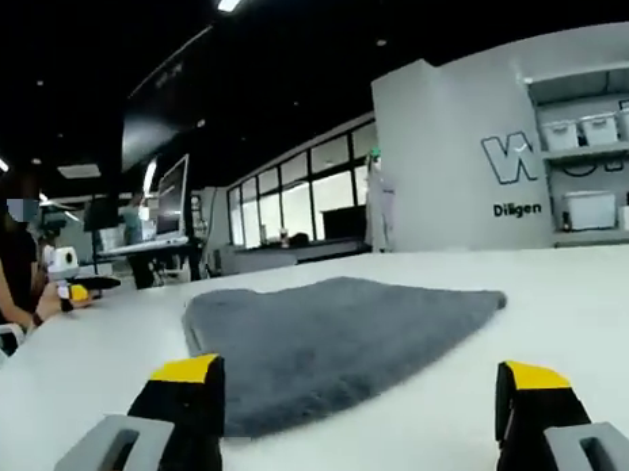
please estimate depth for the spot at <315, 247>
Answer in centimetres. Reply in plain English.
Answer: 267 centimeters, roughly.
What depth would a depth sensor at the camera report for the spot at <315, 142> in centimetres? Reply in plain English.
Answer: About 499 centimeters from the camera.
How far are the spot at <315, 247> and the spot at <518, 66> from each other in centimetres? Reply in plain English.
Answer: Estimated: 232 centimeters.
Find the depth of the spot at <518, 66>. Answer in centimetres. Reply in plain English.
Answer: It's roughly 139 centimeters from the lens.
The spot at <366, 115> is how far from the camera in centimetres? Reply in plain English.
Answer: Depth: 400 centimeters.
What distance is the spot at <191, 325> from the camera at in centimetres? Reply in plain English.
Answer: Depth: 34 centimeters.
